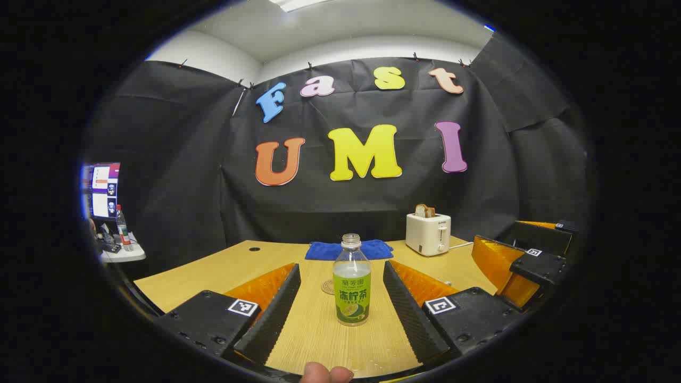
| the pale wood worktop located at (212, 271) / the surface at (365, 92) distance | 113 centimeters |
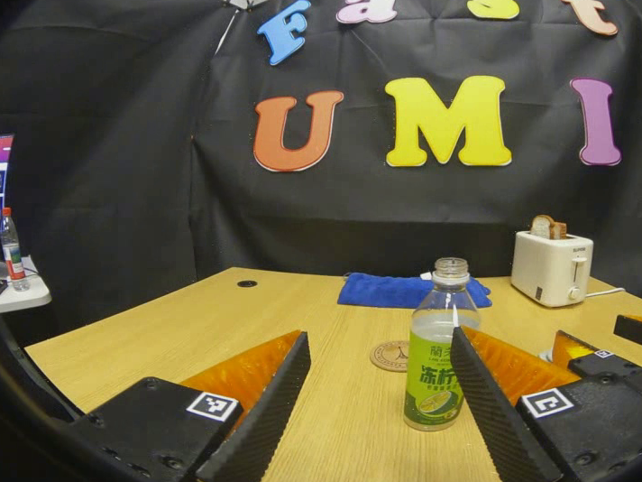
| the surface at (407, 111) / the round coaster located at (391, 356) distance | 64 centimeters |
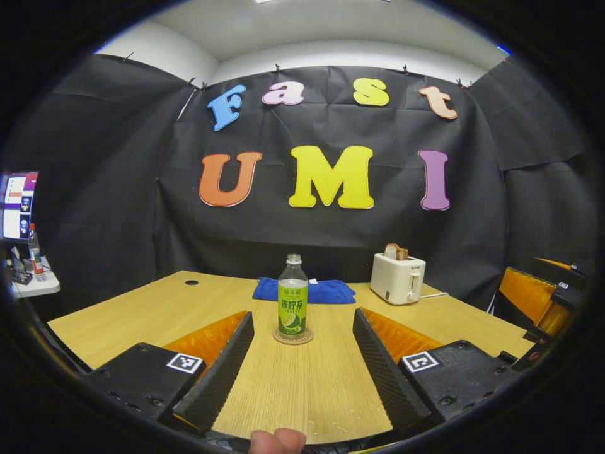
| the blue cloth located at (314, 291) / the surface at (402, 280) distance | 27 centimeters |
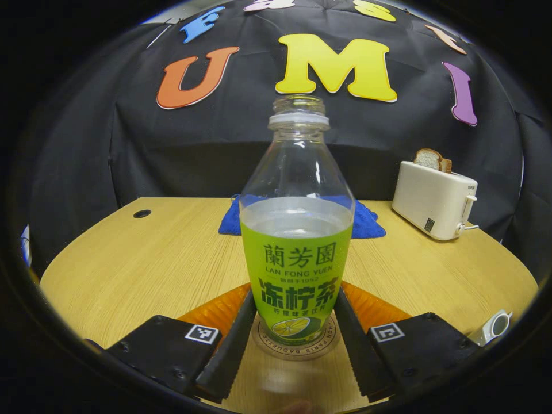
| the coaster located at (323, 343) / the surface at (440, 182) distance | 35 centimeters |
